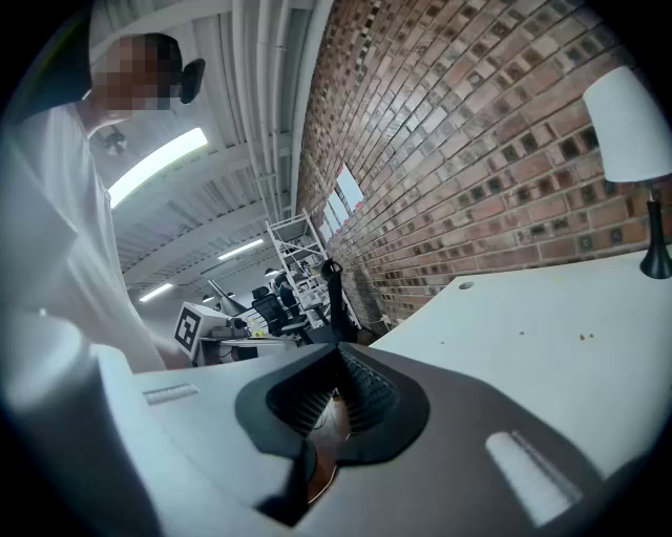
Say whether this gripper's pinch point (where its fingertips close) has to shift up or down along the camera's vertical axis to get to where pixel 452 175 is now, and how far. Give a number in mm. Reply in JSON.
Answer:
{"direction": "up", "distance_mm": 382}

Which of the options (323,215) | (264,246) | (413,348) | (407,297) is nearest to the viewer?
(413,348)

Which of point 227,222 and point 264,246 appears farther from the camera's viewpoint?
point 264,246

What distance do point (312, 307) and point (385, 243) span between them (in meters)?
1.154

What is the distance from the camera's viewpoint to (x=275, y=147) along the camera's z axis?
157.1 centimetres

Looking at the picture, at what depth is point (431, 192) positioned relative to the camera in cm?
56.7

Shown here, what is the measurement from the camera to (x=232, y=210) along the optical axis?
305.5 cm

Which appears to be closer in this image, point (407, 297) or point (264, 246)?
point (407, 297)

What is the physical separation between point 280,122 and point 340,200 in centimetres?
159.7

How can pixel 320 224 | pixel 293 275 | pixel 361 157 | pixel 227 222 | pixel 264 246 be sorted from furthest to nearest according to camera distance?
pixel 264 246 → pixel 227 222 → pixel 293 275 → pixel 320 224 → pixel 361 157

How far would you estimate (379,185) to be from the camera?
2.690 feet

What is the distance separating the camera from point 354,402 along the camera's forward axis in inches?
3.21

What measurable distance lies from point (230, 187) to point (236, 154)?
96.0 centimetres

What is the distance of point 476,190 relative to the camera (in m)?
0.400

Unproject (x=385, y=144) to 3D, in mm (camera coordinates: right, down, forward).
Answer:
(240, -591, 640)

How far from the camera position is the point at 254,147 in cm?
158.1

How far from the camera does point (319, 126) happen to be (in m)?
1.035

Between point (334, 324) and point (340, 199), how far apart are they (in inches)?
41.37

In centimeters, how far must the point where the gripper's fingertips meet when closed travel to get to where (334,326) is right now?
124.8

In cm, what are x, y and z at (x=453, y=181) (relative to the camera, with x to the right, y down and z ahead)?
(42.7, -30.7, 46.2)

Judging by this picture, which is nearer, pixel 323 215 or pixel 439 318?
pixel 439 318

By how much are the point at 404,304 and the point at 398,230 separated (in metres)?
0.547

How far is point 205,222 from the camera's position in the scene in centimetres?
288.4

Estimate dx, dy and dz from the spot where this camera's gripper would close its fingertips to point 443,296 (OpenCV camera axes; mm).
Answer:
(403, 61, 408)

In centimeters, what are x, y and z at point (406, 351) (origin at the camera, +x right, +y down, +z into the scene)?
(17.9, 22.0, 35.4)

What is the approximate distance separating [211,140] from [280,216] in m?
2.334

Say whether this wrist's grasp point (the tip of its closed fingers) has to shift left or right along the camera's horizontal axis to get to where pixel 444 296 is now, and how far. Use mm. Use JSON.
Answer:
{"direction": "right", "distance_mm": 404}
